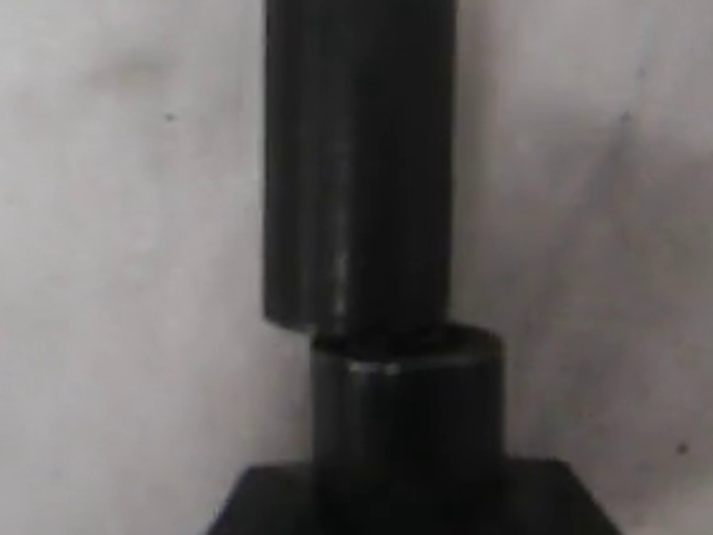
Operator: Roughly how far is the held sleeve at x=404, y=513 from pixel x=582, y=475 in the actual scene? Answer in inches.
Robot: about 1.3 inches
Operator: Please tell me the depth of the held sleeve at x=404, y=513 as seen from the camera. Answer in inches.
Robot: about 4.3 inches
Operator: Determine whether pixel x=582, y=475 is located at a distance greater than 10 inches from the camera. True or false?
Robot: false
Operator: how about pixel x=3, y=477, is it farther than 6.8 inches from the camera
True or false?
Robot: false
